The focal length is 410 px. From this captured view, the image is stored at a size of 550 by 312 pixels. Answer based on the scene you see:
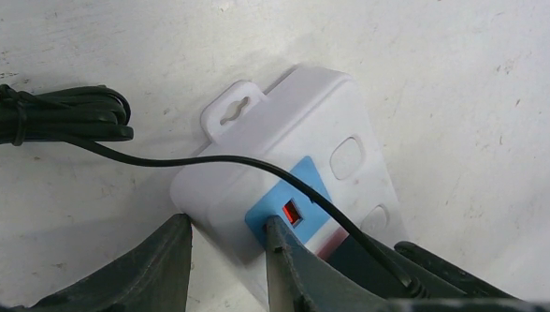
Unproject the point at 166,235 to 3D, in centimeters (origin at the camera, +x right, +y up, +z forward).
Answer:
(-3.1, -2.3, 11.4)

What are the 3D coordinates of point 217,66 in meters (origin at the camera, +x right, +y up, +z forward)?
(-0.022, 0.033, 0.151)

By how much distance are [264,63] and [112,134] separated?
70 mm

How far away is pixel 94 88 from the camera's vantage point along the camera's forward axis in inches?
4.52

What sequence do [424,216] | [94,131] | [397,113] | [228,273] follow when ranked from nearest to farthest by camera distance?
[94,131] → [228,273] → [397,113] → [424,216]

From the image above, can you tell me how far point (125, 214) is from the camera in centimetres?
14.4

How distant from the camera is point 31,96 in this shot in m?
0.103

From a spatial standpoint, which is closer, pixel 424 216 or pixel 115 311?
pixel 115 311

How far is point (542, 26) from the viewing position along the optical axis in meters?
0.294

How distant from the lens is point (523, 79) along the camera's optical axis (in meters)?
0.300

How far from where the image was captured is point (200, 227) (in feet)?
0.464

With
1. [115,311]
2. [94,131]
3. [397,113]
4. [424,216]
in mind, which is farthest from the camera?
[424,216]

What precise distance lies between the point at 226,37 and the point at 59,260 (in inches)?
3.90

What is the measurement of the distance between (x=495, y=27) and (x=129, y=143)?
9.12 inches

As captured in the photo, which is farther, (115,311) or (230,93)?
(230,93)

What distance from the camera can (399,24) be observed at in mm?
205

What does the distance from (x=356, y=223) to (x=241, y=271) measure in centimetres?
5.7

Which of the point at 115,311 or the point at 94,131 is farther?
the point at 94,131

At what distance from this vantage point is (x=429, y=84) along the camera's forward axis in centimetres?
23.5

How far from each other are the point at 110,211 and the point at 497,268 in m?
0.362

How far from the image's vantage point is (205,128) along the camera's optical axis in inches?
6.01

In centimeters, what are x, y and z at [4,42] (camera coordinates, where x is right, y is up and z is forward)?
(-7.6, 3.2, 10.7)

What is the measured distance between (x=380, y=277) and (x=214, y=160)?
7.4 centimetres
